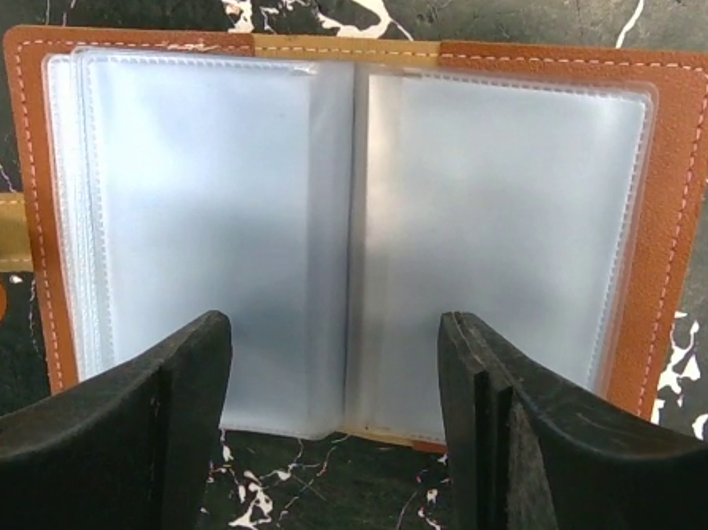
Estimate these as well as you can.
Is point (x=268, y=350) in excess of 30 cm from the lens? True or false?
false
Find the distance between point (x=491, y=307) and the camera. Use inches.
It's roughly 5.7 in from the lens.
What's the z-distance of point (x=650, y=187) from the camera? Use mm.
It's 131 mm away.
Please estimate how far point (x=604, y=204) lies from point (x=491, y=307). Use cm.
I'd say 3.4 cm.
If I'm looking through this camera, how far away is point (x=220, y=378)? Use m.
Roughly 0.136 m.
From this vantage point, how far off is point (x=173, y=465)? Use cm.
It's roughly 9.9 cm from the lens.
